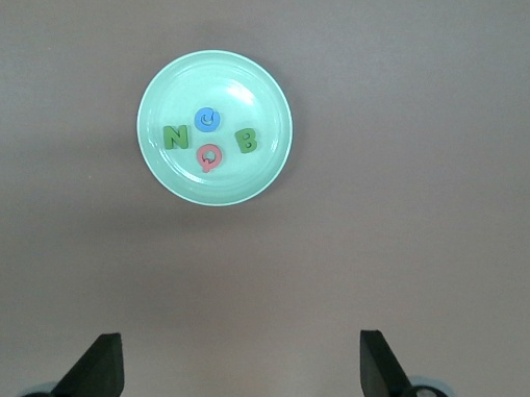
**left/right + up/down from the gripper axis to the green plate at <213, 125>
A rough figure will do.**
6cm left / 10cm up

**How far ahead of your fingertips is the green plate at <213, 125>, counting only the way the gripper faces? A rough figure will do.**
38cm

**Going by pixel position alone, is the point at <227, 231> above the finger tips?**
yes

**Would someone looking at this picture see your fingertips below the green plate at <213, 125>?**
yes

